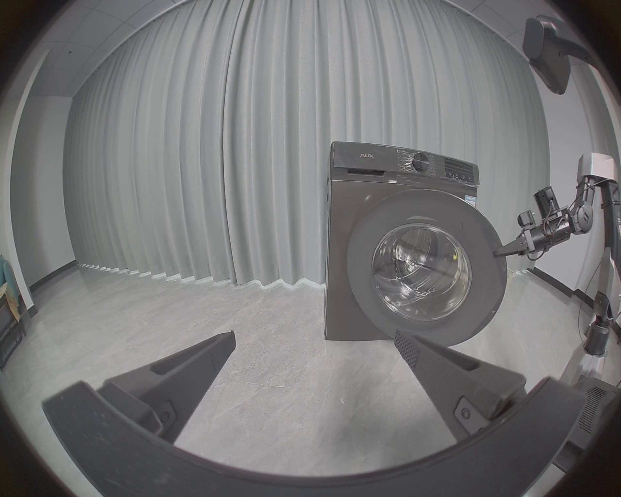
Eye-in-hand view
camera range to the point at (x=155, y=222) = 42 inches
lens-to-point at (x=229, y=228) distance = 42 inches
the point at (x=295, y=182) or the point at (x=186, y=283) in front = the point at (x=295, y=182)
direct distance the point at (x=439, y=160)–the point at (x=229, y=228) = 46 inches
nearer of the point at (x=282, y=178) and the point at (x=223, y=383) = the point at (x=223, y=383)
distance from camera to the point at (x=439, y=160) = 18 inches
